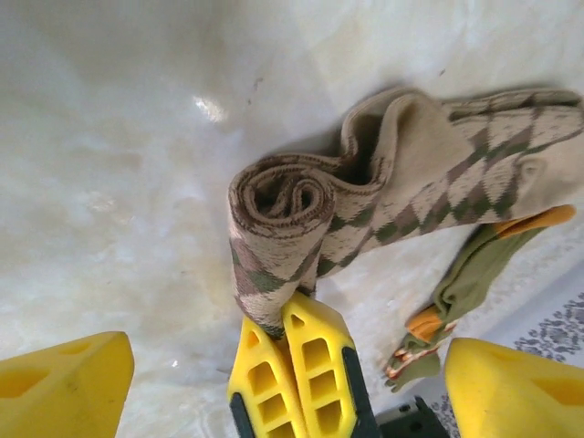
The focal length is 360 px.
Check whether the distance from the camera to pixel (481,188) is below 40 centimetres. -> yes
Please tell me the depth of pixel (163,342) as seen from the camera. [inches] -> 6.7 inches
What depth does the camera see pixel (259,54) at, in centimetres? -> 9.9 centimetres
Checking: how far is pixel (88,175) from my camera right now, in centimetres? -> 9.8 centimetres
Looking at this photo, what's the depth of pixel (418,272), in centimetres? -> 27.3 centimetres
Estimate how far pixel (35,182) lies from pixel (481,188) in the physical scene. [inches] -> 8.2 inches
